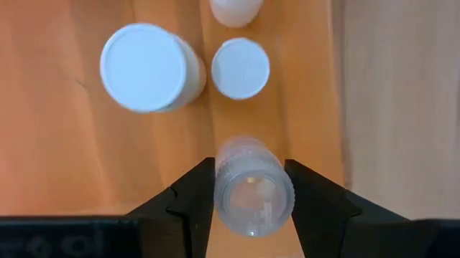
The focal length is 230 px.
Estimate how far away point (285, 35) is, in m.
0.18
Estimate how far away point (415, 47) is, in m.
0.19
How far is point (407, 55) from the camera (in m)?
0.19
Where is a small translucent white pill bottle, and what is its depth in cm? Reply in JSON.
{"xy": [253, 188], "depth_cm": 8.6}
